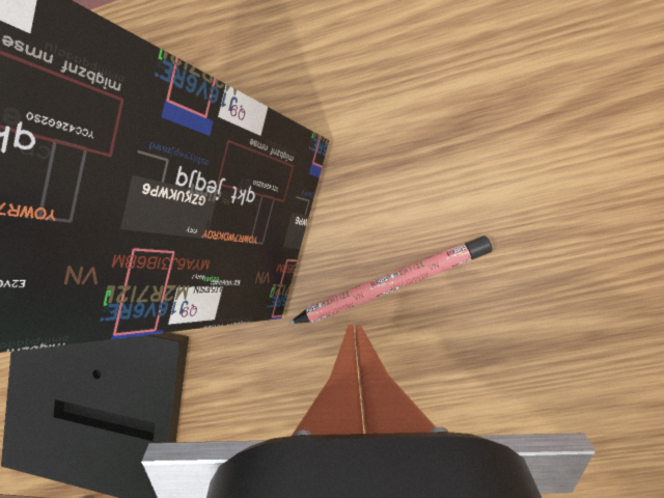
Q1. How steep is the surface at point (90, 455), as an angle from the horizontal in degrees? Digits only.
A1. 0

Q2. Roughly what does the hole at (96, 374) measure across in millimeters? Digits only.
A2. 7

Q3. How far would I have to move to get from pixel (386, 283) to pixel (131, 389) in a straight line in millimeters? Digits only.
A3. 201

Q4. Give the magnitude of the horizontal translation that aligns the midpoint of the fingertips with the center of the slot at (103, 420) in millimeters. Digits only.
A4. 221

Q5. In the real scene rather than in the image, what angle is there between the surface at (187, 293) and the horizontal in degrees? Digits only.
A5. 64

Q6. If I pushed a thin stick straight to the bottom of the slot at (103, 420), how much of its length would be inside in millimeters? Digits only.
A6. 10

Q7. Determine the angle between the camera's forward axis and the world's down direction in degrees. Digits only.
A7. 9

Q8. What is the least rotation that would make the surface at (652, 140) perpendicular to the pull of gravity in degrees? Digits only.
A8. 0

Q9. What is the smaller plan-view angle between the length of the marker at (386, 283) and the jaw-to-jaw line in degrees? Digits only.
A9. 22

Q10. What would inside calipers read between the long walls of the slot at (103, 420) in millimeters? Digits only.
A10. 14

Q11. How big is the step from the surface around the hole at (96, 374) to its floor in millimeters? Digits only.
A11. 5

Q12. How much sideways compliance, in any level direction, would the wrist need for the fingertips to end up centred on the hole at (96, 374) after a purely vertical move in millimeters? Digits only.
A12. 211

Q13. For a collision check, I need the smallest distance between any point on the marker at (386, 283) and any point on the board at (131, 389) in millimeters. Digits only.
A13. 79

